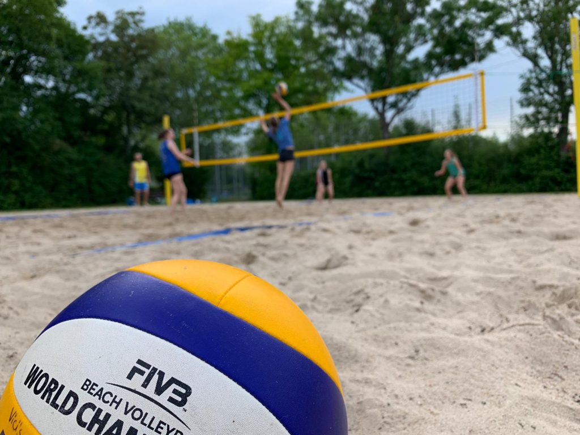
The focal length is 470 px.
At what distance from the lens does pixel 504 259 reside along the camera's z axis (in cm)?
290

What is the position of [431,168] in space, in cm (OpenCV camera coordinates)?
(491, -169, 1611)

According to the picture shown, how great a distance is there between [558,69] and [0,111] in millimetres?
16325

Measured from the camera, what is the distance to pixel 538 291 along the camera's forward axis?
2271 mm

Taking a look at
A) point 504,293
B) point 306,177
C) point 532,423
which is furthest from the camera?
point 306,177

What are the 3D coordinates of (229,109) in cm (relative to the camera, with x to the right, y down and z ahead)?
(-319, -574, 2467)

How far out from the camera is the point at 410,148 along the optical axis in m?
16.8

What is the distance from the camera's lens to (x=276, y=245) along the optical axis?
11.9ft

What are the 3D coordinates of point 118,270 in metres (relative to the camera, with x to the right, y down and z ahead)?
(-1.06, 0.33, 2.88)

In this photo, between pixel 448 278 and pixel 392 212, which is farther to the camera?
pixel 392 212

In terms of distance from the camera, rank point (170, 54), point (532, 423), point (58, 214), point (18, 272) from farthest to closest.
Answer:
point (170, 54), point (58, 214), point (18, 272), point (532, 423)

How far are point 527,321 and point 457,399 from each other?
0.68m

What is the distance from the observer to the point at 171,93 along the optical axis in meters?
22.5

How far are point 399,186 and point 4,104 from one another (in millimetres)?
13133

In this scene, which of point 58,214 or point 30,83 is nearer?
point 58,214

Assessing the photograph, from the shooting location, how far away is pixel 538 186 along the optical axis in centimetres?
1361

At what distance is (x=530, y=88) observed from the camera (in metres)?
13.5

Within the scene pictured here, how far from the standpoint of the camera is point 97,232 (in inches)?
206

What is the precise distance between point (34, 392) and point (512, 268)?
2.48 m

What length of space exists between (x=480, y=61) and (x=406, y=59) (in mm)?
2930

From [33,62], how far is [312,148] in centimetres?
1006

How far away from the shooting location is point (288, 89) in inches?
891
